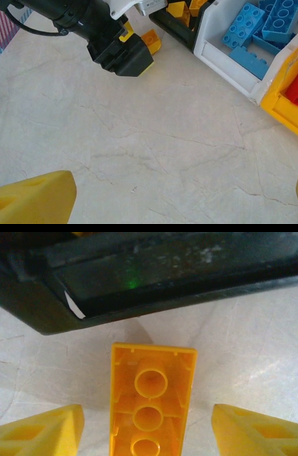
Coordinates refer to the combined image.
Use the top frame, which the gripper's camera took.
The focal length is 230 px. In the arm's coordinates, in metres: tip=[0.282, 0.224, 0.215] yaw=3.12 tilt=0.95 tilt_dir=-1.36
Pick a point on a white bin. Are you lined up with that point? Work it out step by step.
White bin: pixel (227, 66)
Spot straight below the gripper: (237, 197)
Offset right in the picture ≈ 0.009 m (as if seen from straight overhead; perspective puts the point's pixel left of the landing spot)
Offset up in the picture ≈ 0.150 m
Picture right, in the arm's axes = (cos(yaw), sin(yaw)) = (cos(3.12), sin(3.12)) = (-1.000, 0.022)
Picture up, in the arm's axes = (-sin(yaw), cos(yaw)) = (-0.022, -1.000)
Move = offset right × picture right + offset up × picture up = 0.009 × (-1.000, 0.022) + 0.150 × (-0.022, -1.000) = (-0.012, -0.150) m
Target = tip + move = (0.282, 0.224) + (-0.012, -0.150) = (0.270, 0.074) m
Distance to move = √((-0.012)² + (-0.150)²) = 0.150 m
Lined up (within 0.02 m)? 0.150 ≥ 0.02, so no
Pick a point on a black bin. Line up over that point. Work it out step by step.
Black bin: pixel (181, 34)
Spot straight below the gripper: (237, 197)
Offset right in the picture ≈ -0.055 m
Offset up in the picture ≈ 0.223 m
Picture right, in the arm's axes = (cos(yaw), sin(yaw)) = (cos(3.12), sin(3.12)) = (-1.000, 0.022)
Picture up, in the arm's axes = (-sin(yaw), cos(yaw)) = (-0.022, -1.000)
Move = offset right × picture right + offset up × picture up = -0.055 × (-1.000, 0.022) + 0.223 × (-0.022, -1.000) = (0.050, -0.224) m
Target = tip + move = (0.282, 0.224) + (0.050, -0.224) = (0.332, 0.000) m
Distance to move = √(0.050² + (-0.224)²) = 0.230 m
Lined up before moving (within 0.02 m)? 0.230 ≥ 0.02, so no
